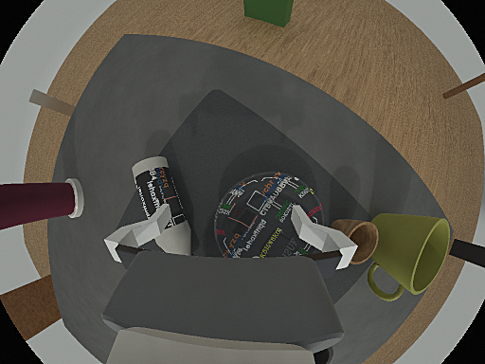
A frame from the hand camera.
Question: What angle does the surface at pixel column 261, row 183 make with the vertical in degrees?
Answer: 42°

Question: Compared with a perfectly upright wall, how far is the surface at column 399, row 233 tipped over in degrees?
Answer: 4°

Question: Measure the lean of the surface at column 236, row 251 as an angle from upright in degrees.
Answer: 42°

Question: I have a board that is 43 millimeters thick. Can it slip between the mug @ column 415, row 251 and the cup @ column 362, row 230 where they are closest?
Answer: No

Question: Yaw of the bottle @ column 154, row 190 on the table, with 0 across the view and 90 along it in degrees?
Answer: 69°

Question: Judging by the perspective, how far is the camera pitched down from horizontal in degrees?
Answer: 86°

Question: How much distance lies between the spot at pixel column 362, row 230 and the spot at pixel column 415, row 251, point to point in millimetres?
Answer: 84 millimeters

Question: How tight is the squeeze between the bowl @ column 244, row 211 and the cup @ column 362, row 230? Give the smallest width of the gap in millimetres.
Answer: 20 millimeters

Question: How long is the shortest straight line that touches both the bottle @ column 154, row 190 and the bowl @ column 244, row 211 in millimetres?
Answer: 38 millimeters

